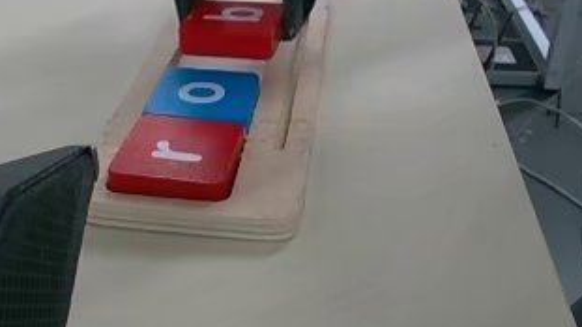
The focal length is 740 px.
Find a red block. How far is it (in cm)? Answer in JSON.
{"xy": [173, 157], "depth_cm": 19.1}
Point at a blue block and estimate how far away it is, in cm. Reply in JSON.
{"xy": [214, 96], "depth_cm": 21.7}
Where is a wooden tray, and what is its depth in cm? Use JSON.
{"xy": [264, 208], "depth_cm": 18.2}
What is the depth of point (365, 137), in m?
0.224
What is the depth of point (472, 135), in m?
0.228
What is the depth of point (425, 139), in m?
0.225
